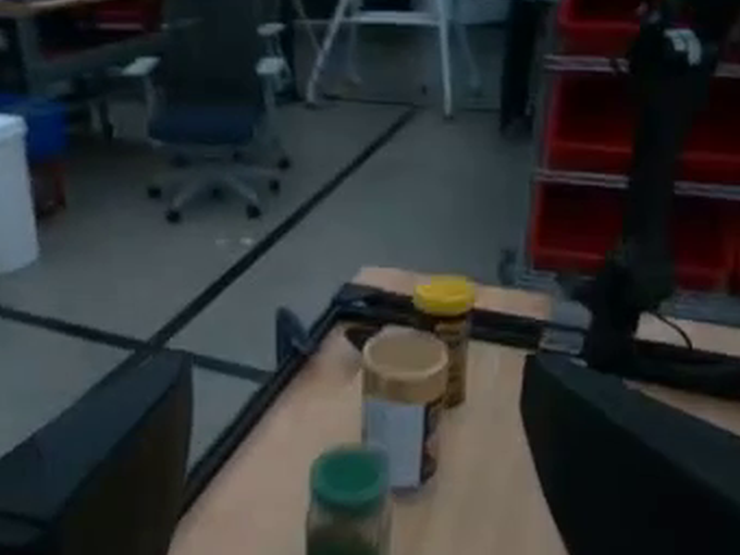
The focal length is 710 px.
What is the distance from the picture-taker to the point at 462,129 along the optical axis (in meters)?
4.462

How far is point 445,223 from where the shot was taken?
3.199 metres

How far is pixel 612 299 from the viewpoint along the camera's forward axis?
2.928ft

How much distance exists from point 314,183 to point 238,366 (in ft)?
4.997

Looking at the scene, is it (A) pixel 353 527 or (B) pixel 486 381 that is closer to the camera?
(A) pixel 353 527

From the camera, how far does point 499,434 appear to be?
0.602 meters

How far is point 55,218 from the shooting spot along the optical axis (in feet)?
10.479

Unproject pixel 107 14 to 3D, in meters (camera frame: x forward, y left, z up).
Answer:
(3.601, 1.397, 1.406)

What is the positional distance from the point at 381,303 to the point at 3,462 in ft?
3.286

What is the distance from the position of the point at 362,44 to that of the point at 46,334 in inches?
126.66

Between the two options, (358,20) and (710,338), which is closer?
(710,338)

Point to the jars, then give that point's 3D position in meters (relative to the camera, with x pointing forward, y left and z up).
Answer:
(349, 534), at (0.384, 0.012, -0.139)

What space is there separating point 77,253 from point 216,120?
839 millimetres

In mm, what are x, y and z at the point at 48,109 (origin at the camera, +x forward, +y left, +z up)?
(2872, 1372, 718)

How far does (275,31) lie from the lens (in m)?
3.208

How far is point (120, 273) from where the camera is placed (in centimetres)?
275.5

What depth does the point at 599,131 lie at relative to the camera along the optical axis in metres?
2.036

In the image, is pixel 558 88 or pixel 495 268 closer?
pixel 558 88
